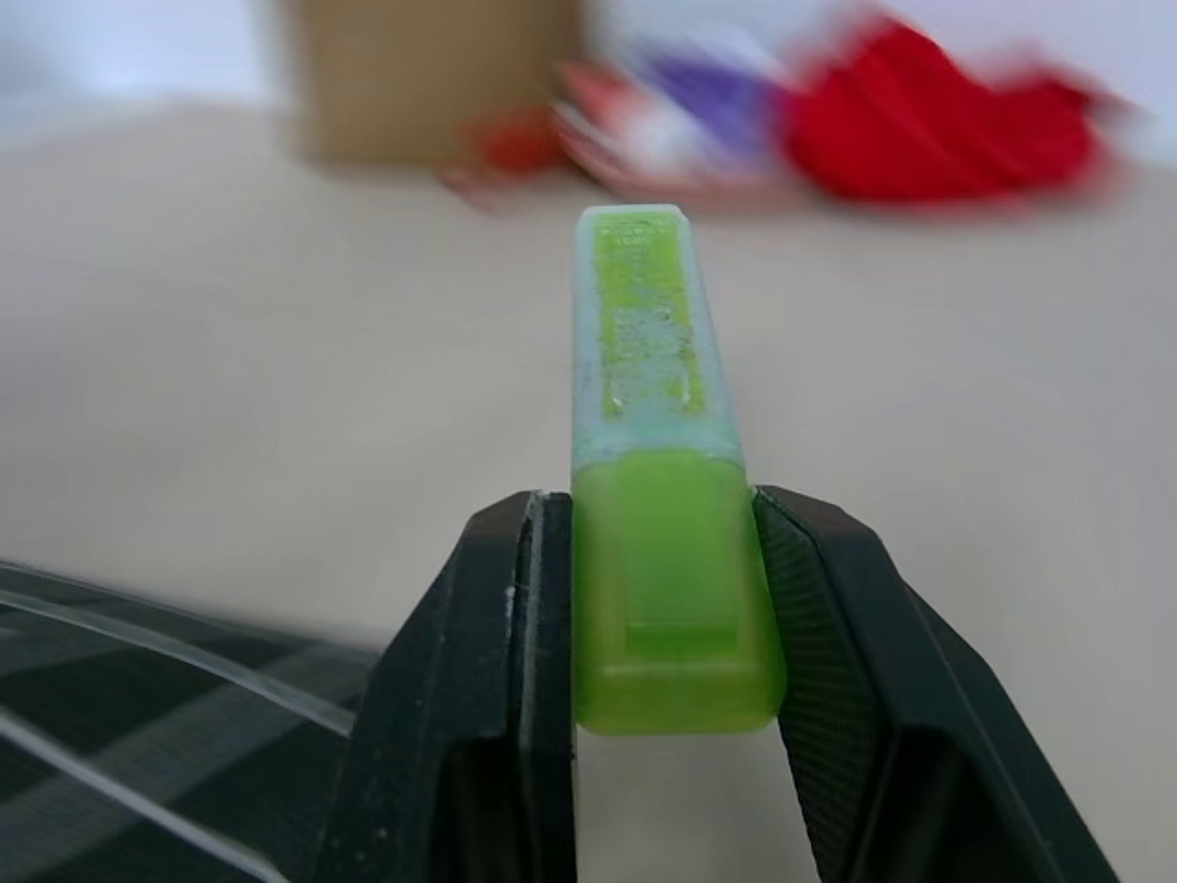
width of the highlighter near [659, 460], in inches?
Probably around 0.9 inches.
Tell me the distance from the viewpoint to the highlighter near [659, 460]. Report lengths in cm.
The camera is 9.3 centimeters from the highlighter near [659, 460].
